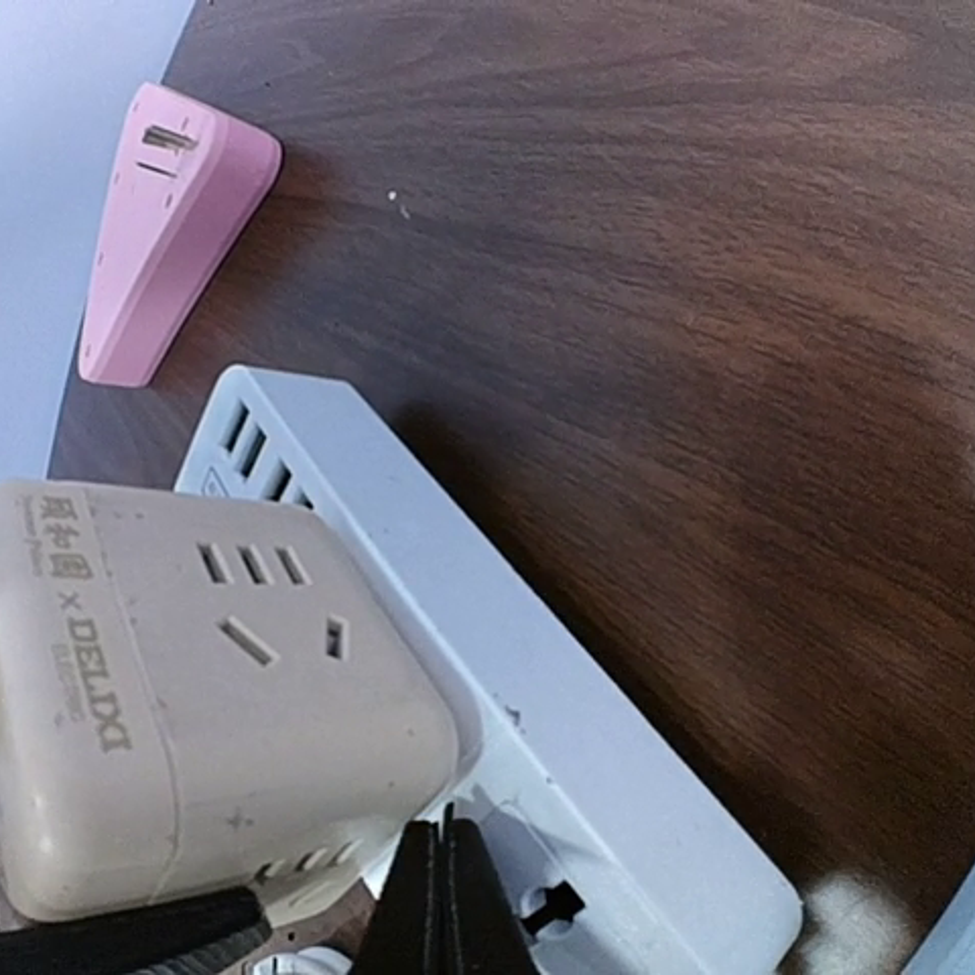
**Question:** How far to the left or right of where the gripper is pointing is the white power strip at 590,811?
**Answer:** Right: 20 mm

